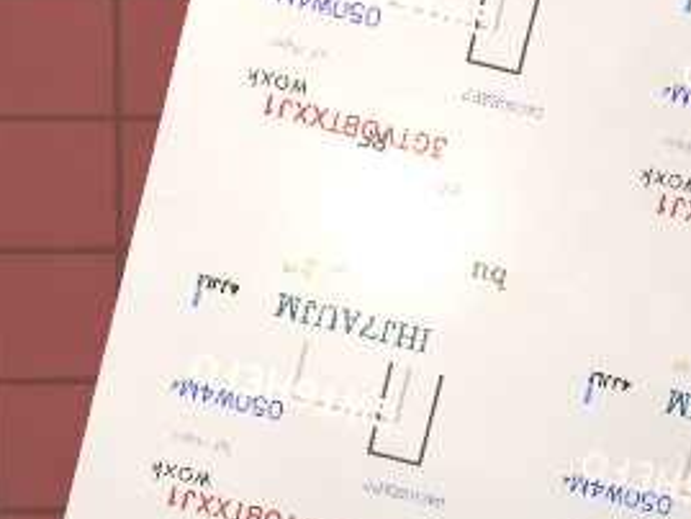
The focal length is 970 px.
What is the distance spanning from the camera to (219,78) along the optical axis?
28.5 centimetres

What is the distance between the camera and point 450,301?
0.289 metres

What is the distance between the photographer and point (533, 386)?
0.291m

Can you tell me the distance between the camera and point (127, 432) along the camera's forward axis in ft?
0.977

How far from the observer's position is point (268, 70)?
28.4 centimetres

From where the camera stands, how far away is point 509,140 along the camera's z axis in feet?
0.928

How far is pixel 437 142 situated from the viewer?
11.18 inches

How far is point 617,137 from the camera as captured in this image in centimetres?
28.1

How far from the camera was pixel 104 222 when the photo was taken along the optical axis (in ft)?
0.956
